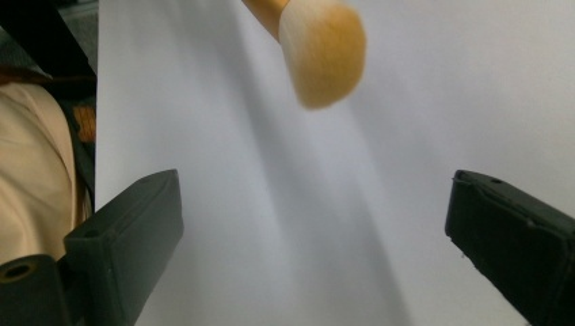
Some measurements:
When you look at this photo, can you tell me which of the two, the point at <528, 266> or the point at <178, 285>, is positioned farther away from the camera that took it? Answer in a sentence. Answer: The point at <178, 285> lies farther out.
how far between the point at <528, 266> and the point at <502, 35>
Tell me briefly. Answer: Roughly 18.0 cm in a straight line.
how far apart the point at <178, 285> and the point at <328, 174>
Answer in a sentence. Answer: My estimate is 9.4 cm.
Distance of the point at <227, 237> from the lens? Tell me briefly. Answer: About 15.0 cm from the camera.
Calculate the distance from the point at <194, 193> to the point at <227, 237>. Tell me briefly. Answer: 3.0 cm or so.
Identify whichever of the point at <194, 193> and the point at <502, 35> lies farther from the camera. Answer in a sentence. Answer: The point at <502, 35> is deeper.
